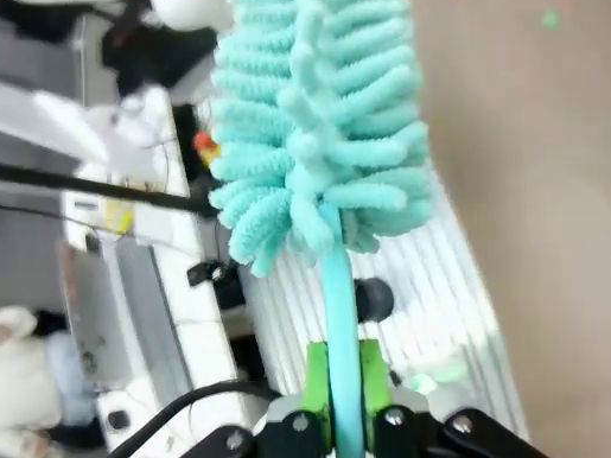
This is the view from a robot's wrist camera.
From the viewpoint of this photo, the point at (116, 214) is 105.0 cm away.
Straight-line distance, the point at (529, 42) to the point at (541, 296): 33.2 cm.
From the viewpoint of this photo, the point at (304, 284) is 82.9 cm away.
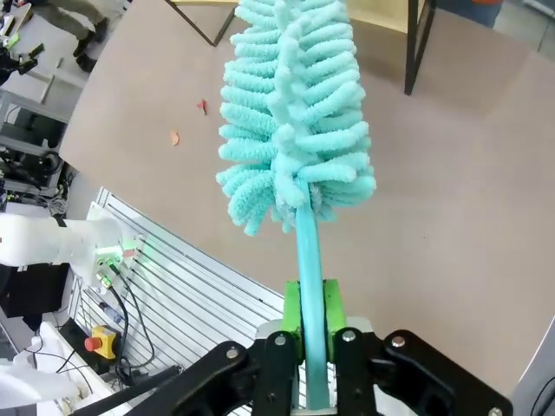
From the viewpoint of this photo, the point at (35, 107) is 152.3 cm away.
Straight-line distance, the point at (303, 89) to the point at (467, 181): 38.4 cm.
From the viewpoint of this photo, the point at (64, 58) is 203.8 cm away.
